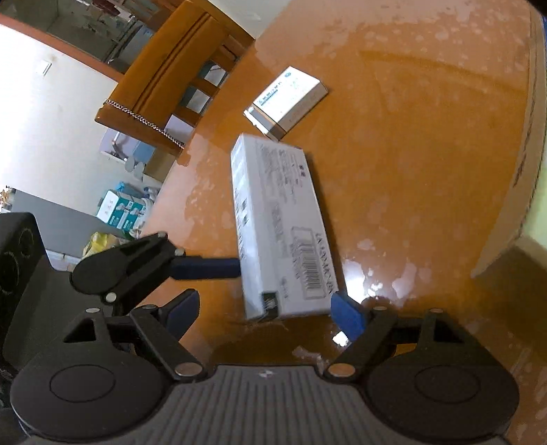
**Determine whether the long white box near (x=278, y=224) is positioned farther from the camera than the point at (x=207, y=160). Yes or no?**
no

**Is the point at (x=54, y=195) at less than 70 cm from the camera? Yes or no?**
no

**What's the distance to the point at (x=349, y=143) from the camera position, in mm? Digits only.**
235

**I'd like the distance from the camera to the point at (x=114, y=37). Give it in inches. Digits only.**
75.0

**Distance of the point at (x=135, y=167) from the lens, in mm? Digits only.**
1273

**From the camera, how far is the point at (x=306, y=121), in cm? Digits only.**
27.4

